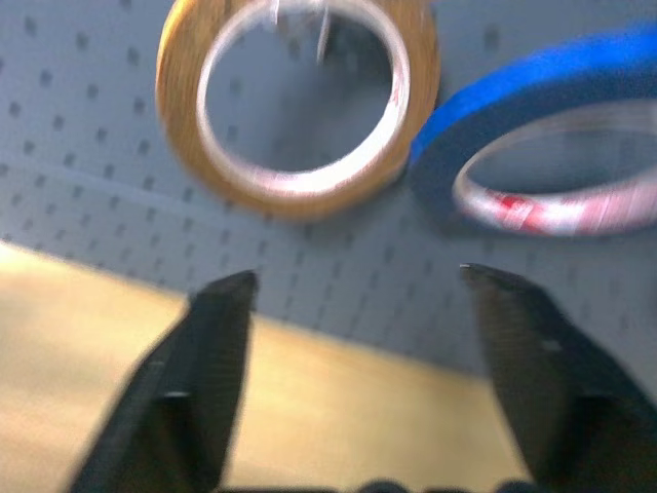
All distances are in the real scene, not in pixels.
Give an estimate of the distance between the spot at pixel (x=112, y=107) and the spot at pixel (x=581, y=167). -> The spot at pixel (x=112, y=107) and the spot at pixel (x=581, y=167) sit about 8.7 inches from each other.
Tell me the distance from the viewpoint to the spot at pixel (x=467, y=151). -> The image puts the spot at pixel (x=467, y=151) at a depth of 5.5 inches.
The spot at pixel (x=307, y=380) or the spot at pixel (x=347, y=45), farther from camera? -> Seen from the camera, of the spot at pixel (x=307, y=380) and the spot at pixel (x=347, y=45) the further one is the spot at pixel (x=307, y=380).
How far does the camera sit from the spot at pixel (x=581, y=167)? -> Measured from the camera, the spot at pixel (x=581, y=167) is 6.8 inches away.
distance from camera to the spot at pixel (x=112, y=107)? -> From the lens, the spot at pixel (x=112, y=107) is about 7.9 inches away.
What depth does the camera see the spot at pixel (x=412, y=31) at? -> In this image, the depth of the spot at pixel (x=412, y=31) is roughly 5.3 inches.
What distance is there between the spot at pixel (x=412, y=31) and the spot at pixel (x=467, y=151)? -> A straight line from the spot at pixel (x=412, y=31) to the spot at pixel (x=467, y=151) would be 1.8 inches long.
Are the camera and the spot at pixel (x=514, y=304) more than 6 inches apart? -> no
